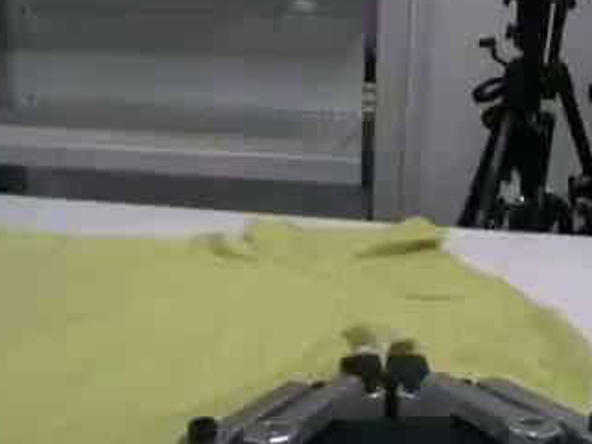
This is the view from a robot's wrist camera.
the shirt located at x=48, y=328 distance to camera: 34 cm
foreground pick, pixel x=310, y=144 vs pixel x=572, y=50: Pixel x=310, y=144
lens-to-pixel x=181, y=17 distance: 134 cm
line length pixel x=310, y=144 to pixel x=504, y=118: 33 cm
